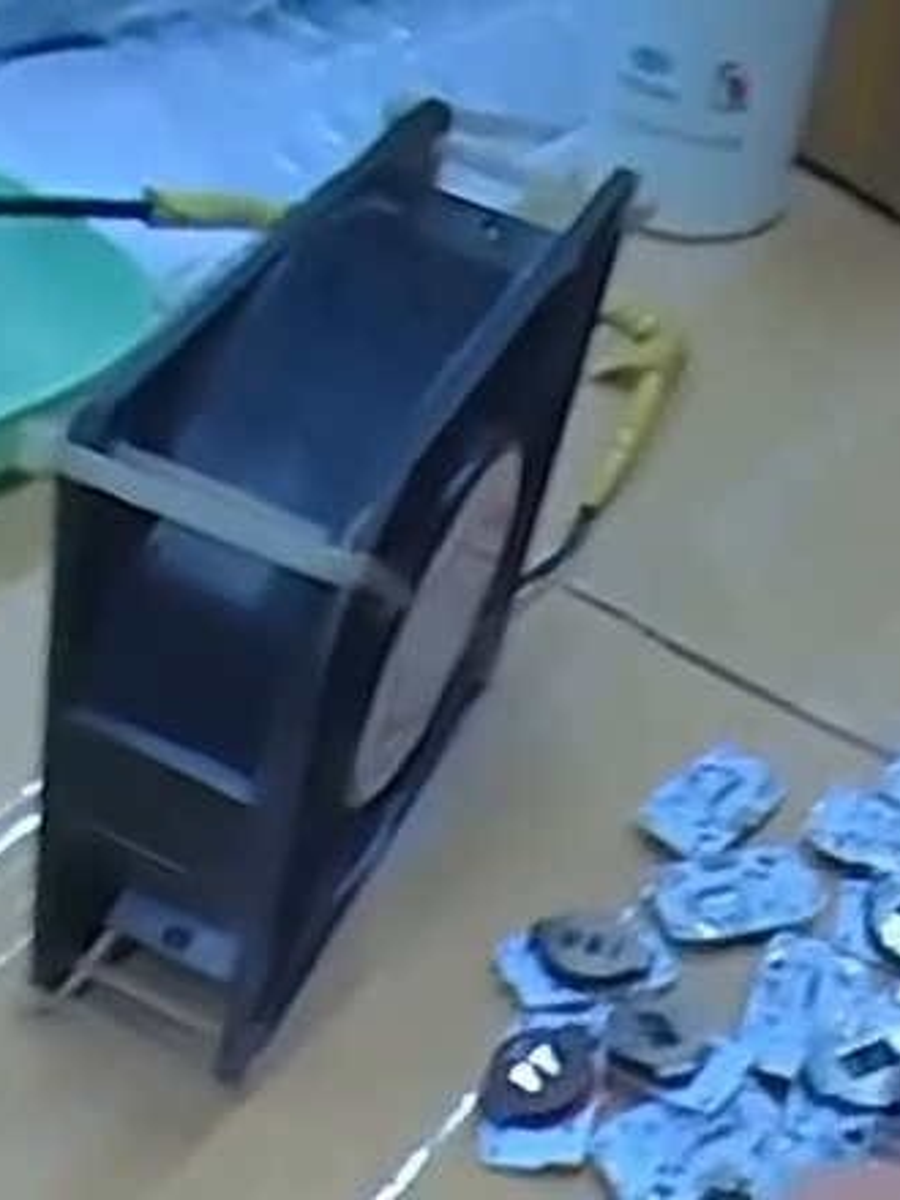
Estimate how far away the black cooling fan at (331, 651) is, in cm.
26.9
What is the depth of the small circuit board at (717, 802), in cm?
32.2
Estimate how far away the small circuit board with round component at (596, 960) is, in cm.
29.4
